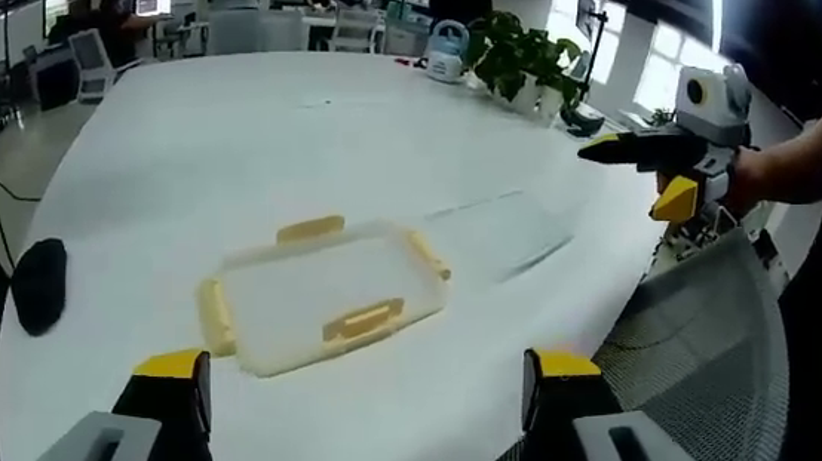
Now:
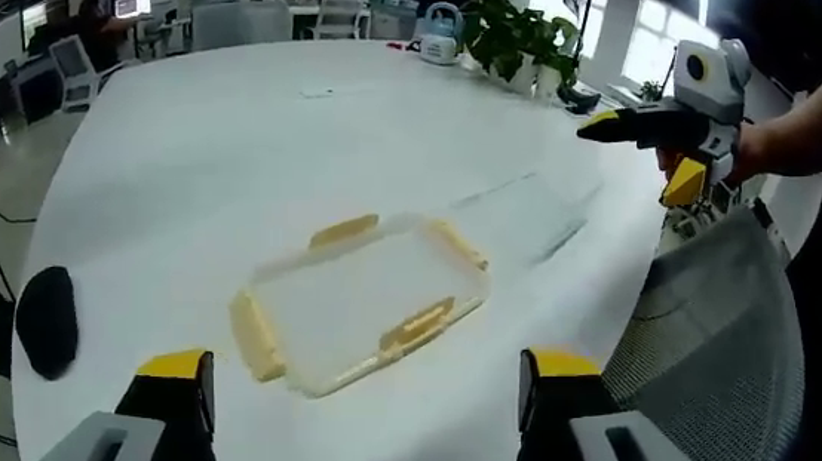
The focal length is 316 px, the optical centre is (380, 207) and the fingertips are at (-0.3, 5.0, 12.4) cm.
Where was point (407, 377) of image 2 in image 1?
[354, 370]
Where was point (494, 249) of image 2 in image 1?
[462, 260]
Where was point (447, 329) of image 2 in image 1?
[399, 331]
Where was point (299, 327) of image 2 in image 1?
[256, 312]
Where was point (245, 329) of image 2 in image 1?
[207, 309]
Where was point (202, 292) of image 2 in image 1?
[176, 275]
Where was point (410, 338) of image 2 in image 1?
[354, 333]
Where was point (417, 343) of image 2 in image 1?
[365, 339]
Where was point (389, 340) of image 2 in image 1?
[331, 331]
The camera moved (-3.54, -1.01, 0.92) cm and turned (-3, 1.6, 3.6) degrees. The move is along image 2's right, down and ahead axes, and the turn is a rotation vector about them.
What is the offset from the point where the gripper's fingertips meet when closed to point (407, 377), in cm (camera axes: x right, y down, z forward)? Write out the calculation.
Match in image 1: (354, 370)
Lens distortion: too large to triangulate
Depth by eye ≈ 18.2 cm
Right of the camera ≈ 1.7 cm
Down from the camera ≈ 11.0 cm
From the fingertips = (right, down, depth) − fingertips = (1.7, 11.0, 18.2) − (-0.3, 5.0, 12.4) = (2.0, 6.0, 5.8) cm
Would closing now pinch that exact spot? no
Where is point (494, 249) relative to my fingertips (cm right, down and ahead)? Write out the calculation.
Match in image 1: (462, 260)
Lens distortion: too large to triangulate
Depth by eye ≈ 28.8 cm
Right of the camera ≈ 11.0 cm
Down from the camera ≈ 4.1 cm
From the fingertips = (right, down, depth) − fingertips = (11.0, 4.1, 28.8) − (-0.3, 5.0, 12.4) = (11.3, -0.9, 16.4) cm
Would closing now pinch that exact spot? no
